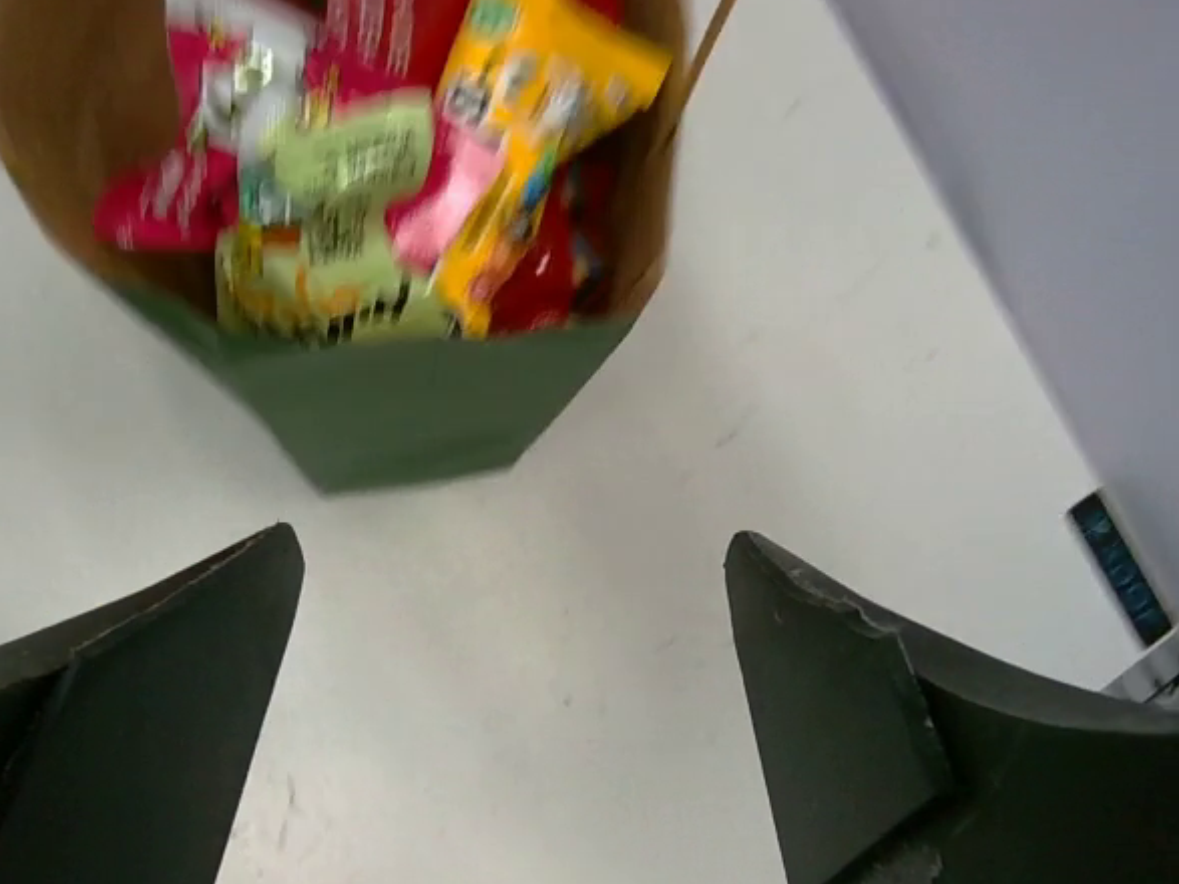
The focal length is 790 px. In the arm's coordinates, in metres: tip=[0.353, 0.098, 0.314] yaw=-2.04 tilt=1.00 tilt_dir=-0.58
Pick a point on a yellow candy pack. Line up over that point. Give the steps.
Yellow candy pack: pixel (547, 77)
Spot straight below the gripper: (442, 545)
Gap right in the picture ≈ 0.016 m
Gap up in the picture ≈ 0.134 m
Picture right, in the arm's axes = (cos(yaw), sin(yaw)) = (cos(-2.04), sin(-2.04)) = (-0.452, -0.892)
Picture up, in the arm's axes = (-sin(yaw), cos(yaw)) = (0.892, -0.452)
Move = gap right × picture right + gap up × picture up = 0.016 × (-0.452, -0.892) + 0.134 × (0.892, -0.452) = (0.112, -0.075) m
Goal = tip + move = (0.353, 0.098) + (0.112, -0.075) = (0.465, 0.023) m
Distance to move = √(0.112² + (-0.075)²) = 0.135 m
Lined up to begin with (within 0.02 m)? 0.135 ≥ 0.02, so no
